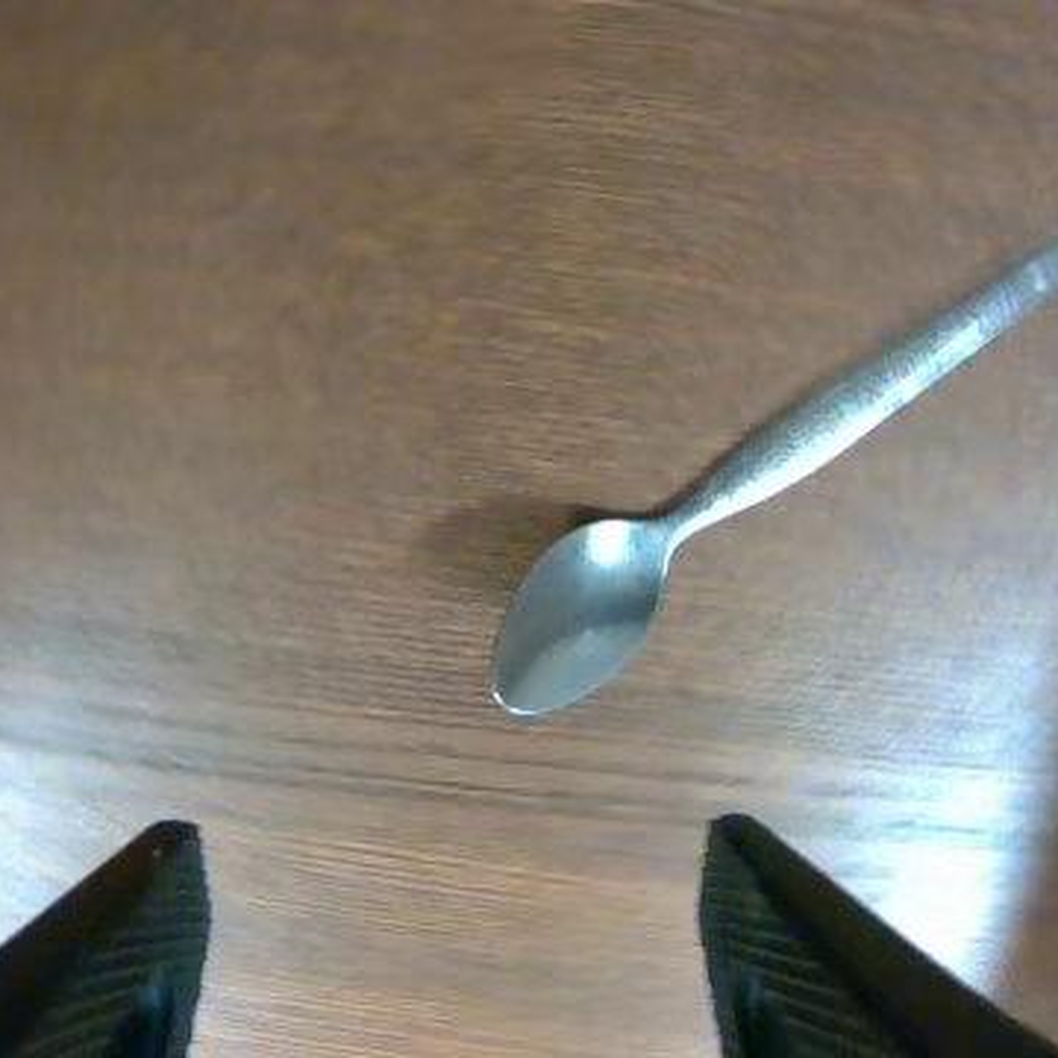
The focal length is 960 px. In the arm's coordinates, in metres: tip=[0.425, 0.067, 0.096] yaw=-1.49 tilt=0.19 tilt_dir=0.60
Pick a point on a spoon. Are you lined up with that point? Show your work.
Spoon: at (571, 633)
Spot straight below the gripper: (504, 551)
Offset right in the picture ≈ 0.015 m
Offset up in the picture ≈ -0.015 m
Picture right, in the arm's axes = (cos(yaw), sin(yaw)) = (cos(-1.49), sin(-1.49)) = (0.081, -0.997)
Picture up, in the arm's axes = (-sin(yaw), cos(yaw)) = (0.997, 0.081)
Move = offset right × picture right + offset up × picture up = 0.015 × (0.081, -0.997) + (-0.015) × (0.997, 0.081) = (-0.014, -0.016) m
Target = tip + move = (0.425, 0.067) + (-0.014, -0.016) = (0.411, 0.051) m
Distance to move = √((-0.014)² + (-0.016)²) = 0.021 m
Lined up (within 0.02 m)? 0.021 ≥ 0.02, so no
